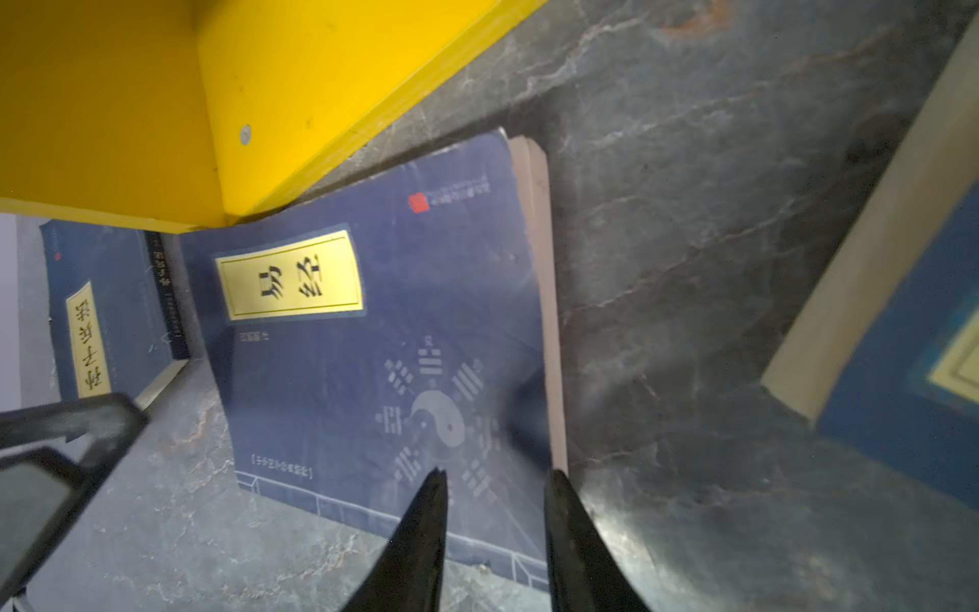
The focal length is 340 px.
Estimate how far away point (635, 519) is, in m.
0.10
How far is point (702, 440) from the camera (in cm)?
9.5
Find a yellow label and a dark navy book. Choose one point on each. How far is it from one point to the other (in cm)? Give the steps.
Yellow label: at (293, 279), depth ≈ 15.2 cm
Dark navy book: at (368, 300), depth ≈ 13.3 cm
Offset across the image ≈ 4.1 cm
Depth offset = 15.2 − 13.3 = 1.9 cm
Straight-line distance = √(offset across the image² + depth offset²) = √(4.1² + 1.9²) = 4.5 cm
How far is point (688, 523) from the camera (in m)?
0.10
